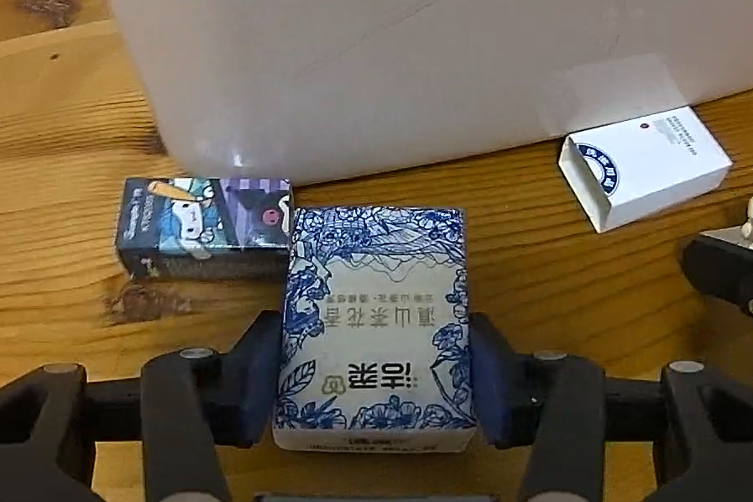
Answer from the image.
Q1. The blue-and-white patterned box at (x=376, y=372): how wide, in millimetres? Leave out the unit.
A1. 41

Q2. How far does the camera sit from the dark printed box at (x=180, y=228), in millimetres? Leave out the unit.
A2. 164

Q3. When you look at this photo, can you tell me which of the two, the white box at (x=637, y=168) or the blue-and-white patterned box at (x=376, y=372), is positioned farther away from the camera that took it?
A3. white box

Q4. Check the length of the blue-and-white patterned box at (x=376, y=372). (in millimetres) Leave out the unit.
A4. 58

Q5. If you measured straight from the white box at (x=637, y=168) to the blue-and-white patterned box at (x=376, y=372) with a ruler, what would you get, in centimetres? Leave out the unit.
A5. 12

